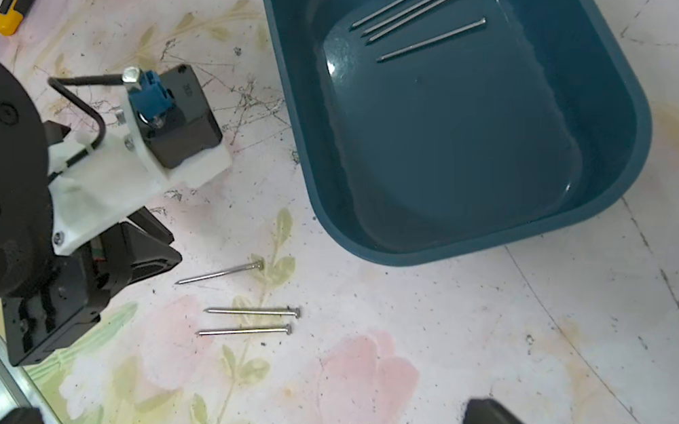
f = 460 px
- Pixel (205, 43) closer than pixel (538, 281)? (yes/no)
- No
- Pixel (442, 416) closer than pixel (208, 217)? (yes/no)
- Yes
- How far into the scene is pixel (383, 204), counting from the camera? Write numbers in words.
- Thirty-two centimetres
- Say the depth of pixel (360, 264). Write numbers in words.
- Thirty-two centimetres
- How far away from the viewer does pixel (592, 231) sit? Write numbers in words.
- Twenty-nine centimetres
- how far is pixel (442, 416) from pixel (538, 281) in real life
Write numbers in words.
- Nine centimetres
